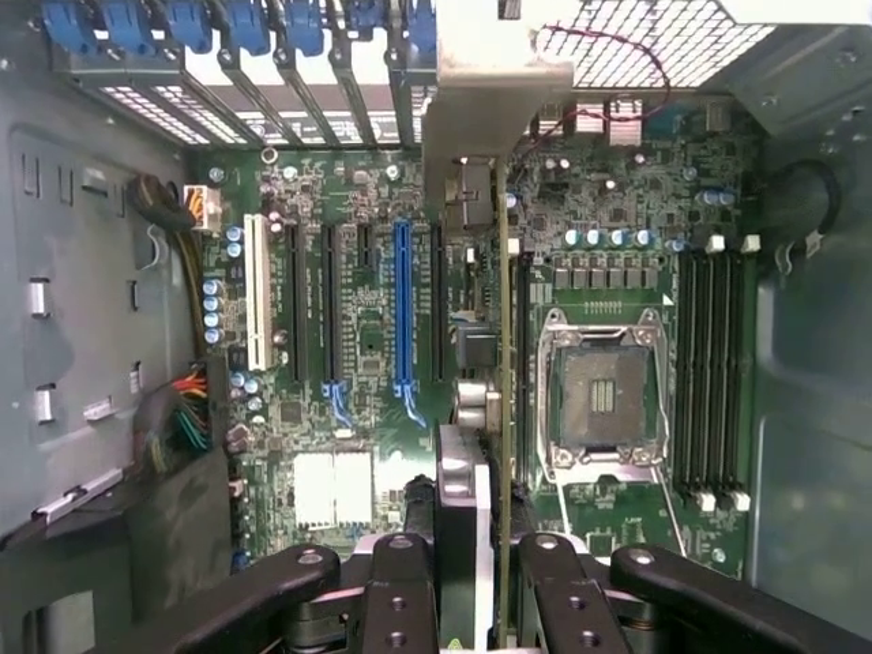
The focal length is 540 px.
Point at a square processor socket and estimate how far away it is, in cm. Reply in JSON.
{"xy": [597, 395], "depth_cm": 31.3}
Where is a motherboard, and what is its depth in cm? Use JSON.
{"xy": [346, 303], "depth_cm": 30.8}
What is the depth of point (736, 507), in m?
0.30
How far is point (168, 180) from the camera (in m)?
0.28
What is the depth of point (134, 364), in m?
0.25
